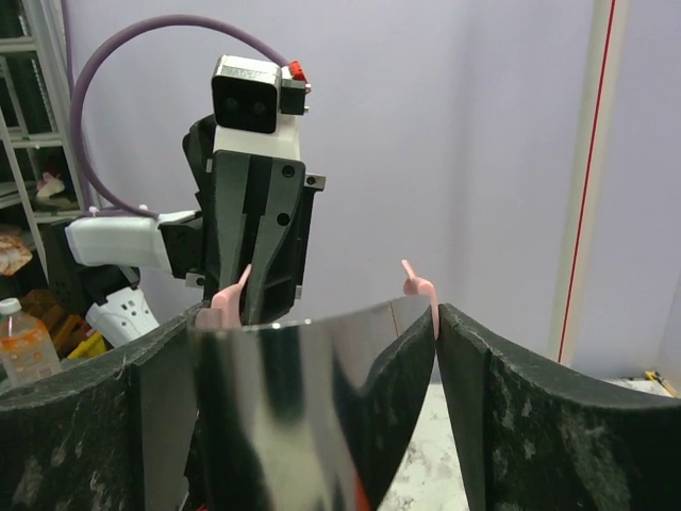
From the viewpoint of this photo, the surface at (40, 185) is 216 cm away.
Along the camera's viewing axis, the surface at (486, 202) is 71 cm out.
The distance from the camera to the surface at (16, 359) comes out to 74 cm.
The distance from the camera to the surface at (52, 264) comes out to 51 cm.
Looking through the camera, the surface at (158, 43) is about 65 cm away.
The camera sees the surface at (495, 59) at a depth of 63 cm.
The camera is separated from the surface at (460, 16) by 61 cm.
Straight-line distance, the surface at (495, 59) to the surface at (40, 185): 238 cm.
